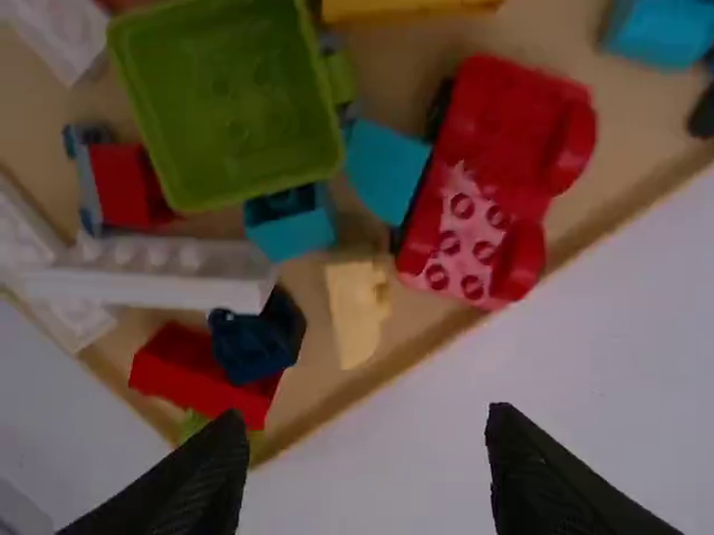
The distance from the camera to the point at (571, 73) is 184 millimeters.
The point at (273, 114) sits 158 millimeters from the camera.
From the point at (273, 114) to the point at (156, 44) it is 44 millimeters.
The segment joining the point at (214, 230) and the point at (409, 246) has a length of 93 millimeters.
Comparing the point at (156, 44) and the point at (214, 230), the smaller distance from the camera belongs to the point at (156, 44).
